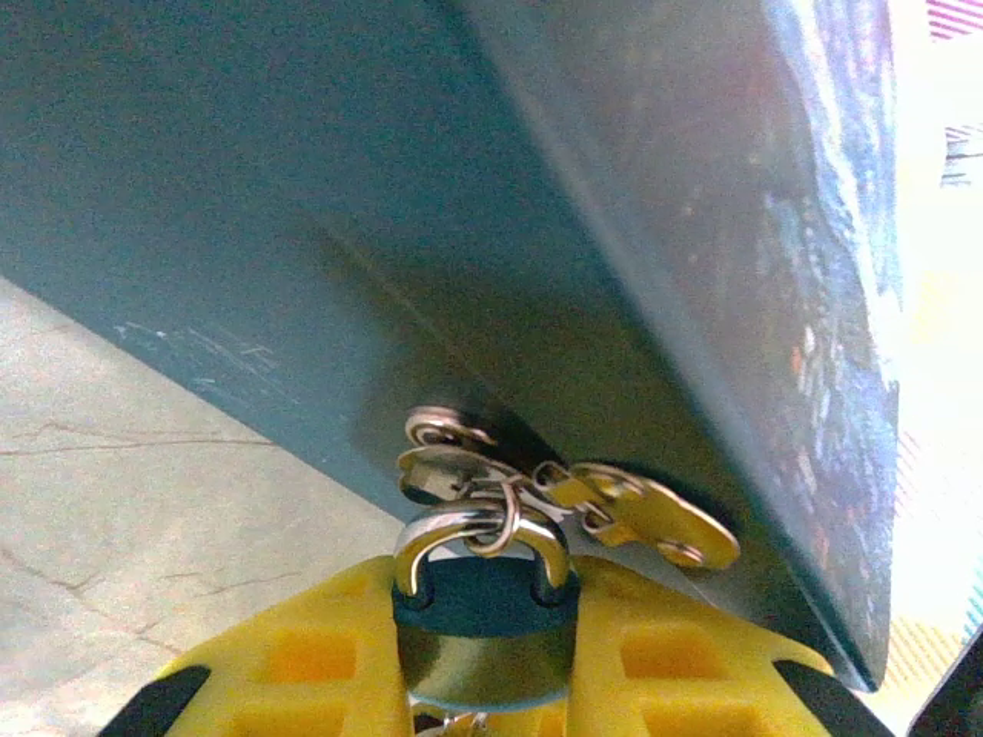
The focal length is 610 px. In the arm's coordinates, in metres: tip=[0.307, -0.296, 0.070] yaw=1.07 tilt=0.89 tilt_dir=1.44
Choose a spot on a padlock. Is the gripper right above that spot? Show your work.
Padlock: at (484, 622)
Going straight down, the gripper lands at: (308, 515)
Error right in the picture ≈ -0.011 m (measured in the arm's xy plane; from this camera angle, the point appears right of the landing spot)
Error up in the picture ≈ 0.005 m (measured in the arm's xy plane; from this camera angle, the point appears below the landing spot)
Picture right, in the arm's axes = (cos(yaw), sin(yaw)) = (cos(1.07), sin(1.07)) = (0.480, 0.877)
Picture up, in the arm's axes = (-sin(yaw), cos(yaw)) = (-0.877, 0.480)
Move = error right × picture right + error up × picture up = -0.011 × (0.480, 0.877) + 0.005 × (-0.877, 0.480) = (-0.010, -0.007) m
Target = tip + move = (0.307, -0.296) + (-0.010, -0.007) = (0.297, -0.303) m
Length of the move = √((-0.010)² + (-0.007)²) = 0.012 m
Lined up (within 0.02 m)? 0.012 < 0.02, so yes
